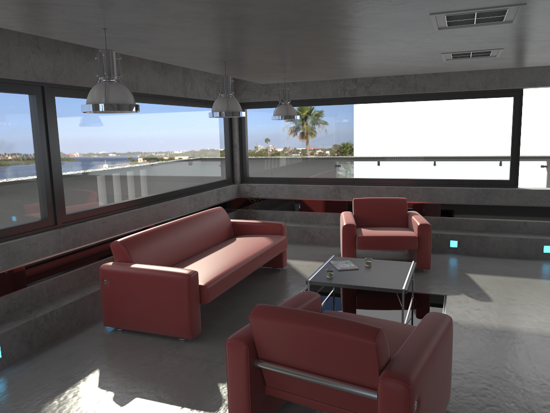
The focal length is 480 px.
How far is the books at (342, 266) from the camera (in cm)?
530.3
